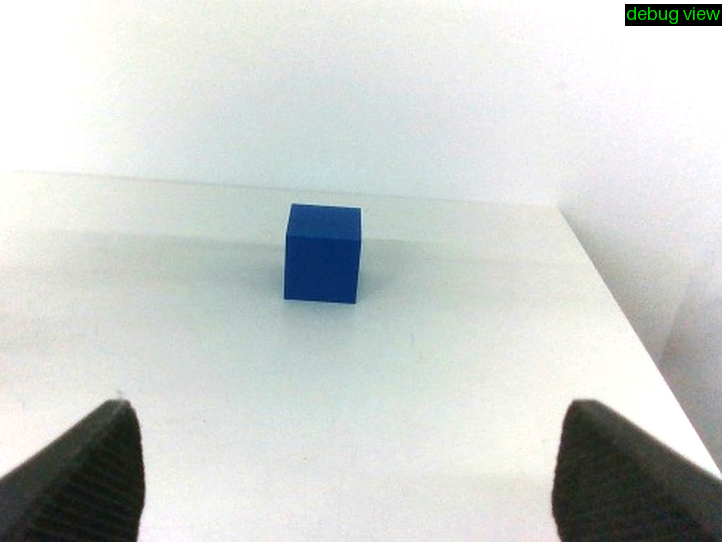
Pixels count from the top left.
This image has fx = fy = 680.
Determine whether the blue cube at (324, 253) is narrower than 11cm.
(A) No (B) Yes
B
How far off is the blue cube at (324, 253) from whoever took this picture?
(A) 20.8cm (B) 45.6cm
B
